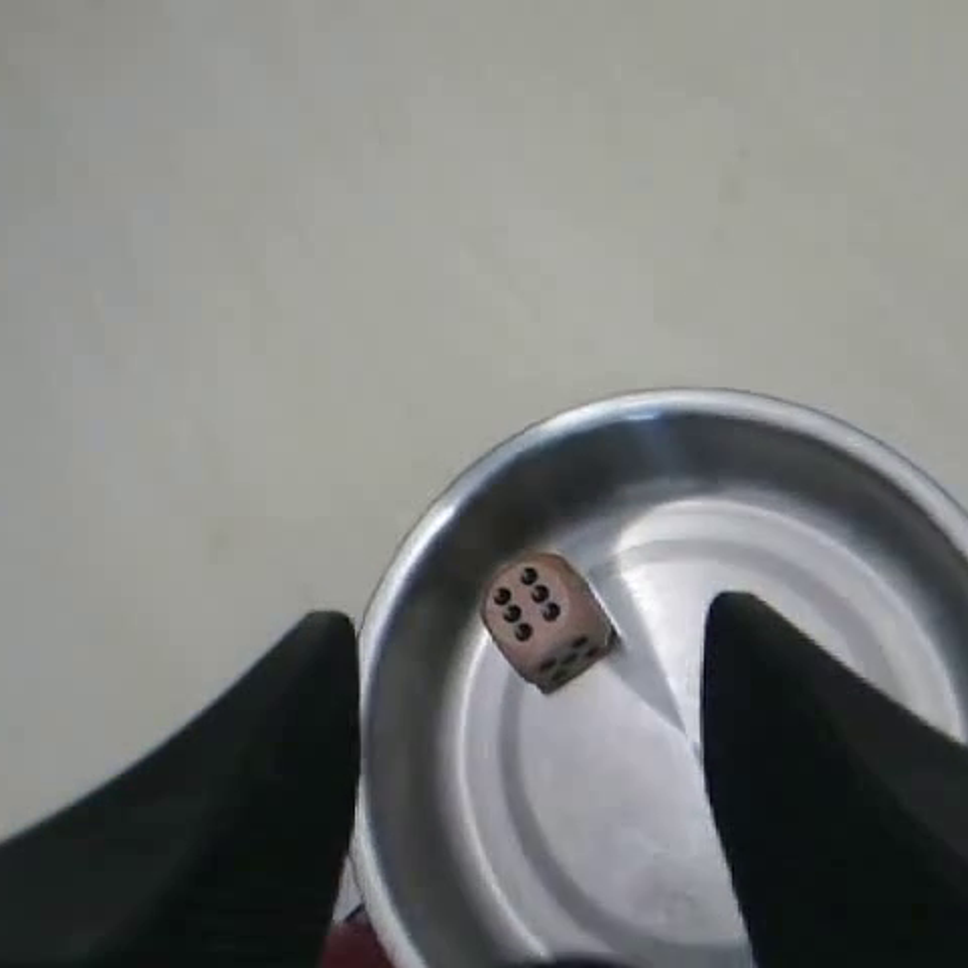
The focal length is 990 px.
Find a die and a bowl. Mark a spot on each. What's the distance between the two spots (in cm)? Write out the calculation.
Die: at (547, 624), depth ~ 28.0 cm
Bowl: at (535, 825), depth ~ 29.0 cm
Offset across the image ~ 6.0 cm
Depth offset = 29.0 - 28.0 = 1.0 cm
Straight-line distance = sqrt(offset across the image**2 + depth offset**2) = sqrt(6.0**2 + 1.0**2) = 6.1 cm
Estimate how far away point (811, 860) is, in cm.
8.3
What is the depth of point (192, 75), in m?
0.48
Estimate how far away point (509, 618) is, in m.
0.29
